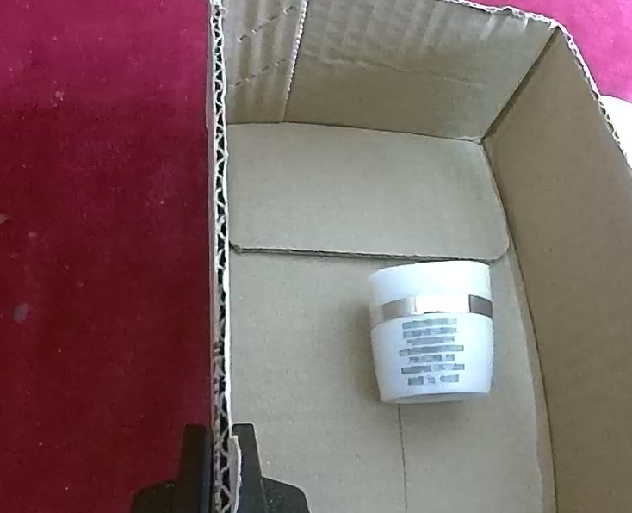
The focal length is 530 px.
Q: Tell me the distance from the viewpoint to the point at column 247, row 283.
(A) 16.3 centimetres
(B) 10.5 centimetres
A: (A) 16.3 centimetres
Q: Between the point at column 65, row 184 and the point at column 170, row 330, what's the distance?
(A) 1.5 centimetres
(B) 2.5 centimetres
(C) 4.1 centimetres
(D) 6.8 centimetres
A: (D) 6.8 centimetres
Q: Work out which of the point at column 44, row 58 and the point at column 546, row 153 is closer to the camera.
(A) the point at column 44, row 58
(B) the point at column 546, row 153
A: (B) the point at column 546, row 153
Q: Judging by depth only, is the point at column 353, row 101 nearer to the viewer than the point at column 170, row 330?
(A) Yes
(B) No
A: (B) No
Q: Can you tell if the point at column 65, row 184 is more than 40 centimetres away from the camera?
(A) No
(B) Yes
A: (A) No
